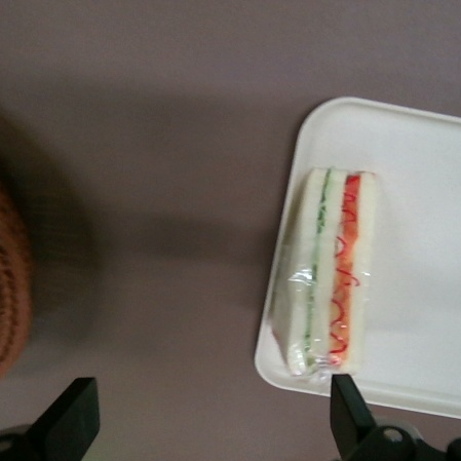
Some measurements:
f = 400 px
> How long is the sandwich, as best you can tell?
0.151 metres
